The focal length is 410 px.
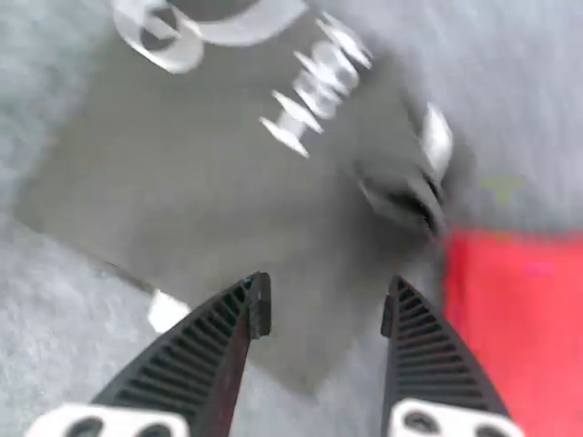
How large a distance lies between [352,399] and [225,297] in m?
0.15

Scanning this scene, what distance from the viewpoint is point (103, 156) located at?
0.661 feet

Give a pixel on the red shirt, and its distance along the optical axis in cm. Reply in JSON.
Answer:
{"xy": [515, 309], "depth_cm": 19.7}

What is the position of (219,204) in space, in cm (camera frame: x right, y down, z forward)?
(-4.1, -0.7, 21.1)

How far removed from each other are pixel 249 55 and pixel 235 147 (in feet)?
0.15

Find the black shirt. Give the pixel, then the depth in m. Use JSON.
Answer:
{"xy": [227, 183], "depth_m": 0.211}

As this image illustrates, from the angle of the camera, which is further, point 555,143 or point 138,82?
point 555,143

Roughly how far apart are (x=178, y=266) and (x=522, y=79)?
20.9cm

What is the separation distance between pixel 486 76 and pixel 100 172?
20.6 centimetres

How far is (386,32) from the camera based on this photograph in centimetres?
21.1

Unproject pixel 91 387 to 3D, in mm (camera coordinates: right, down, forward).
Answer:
(-108, 88, 214)

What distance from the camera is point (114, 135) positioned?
0.20 m

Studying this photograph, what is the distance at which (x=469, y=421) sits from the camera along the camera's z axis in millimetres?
73

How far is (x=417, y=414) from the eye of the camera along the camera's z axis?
2.91 inches

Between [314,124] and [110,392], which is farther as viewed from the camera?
[314,124]

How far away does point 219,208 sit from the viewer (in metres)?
0.21

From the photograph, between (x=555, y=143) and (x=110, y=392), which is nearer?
(x=110, y=392)

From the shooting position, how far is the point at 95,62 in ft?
0.64

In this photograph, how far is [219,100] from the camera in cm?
20.5
